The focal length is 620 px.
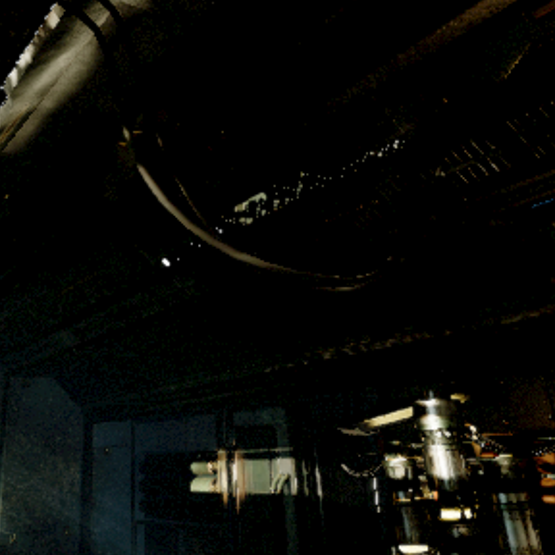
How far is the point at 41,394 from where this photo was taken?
1281cm

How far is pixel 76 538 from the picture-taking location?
12753 mm

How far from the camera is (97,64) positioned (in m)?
3.45

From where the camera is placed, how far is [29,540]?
12.2 m

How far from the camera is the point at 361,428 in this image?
8.04 metres

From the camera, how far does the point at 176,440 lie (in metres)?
12.4

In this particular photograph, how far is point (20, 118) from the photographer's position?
3.87 meters

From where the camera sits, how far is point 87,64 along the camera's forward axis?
3445 millimetres

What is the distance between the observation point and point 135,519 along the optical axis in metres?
13.4
